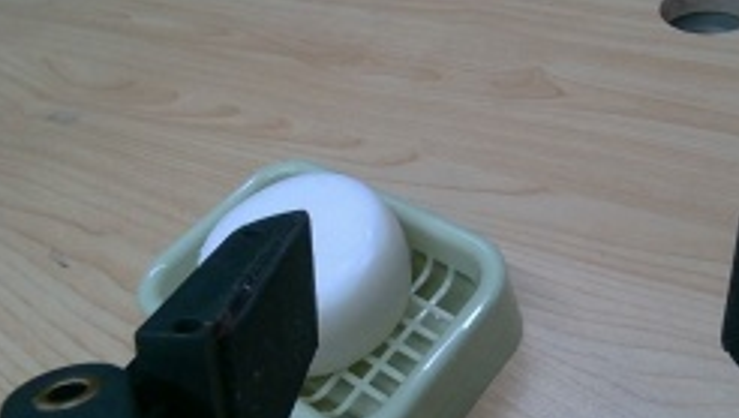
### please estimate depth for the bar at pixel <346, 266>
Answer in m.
Estimated at 0.198 meters.

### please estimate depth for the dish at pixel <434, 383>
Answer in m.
Estimated at 0.186 meters.

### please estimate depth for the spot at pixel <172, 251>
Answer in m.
Estimated at 0.254 meters.

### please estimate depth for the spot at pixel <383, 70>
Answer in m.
Estimated at 0.361 meters.

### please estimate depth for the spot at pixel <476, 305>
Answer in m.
Estimated at 0.196 meters.

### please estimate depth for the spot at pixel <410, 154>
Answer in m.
Estimated at 0.306 meters.

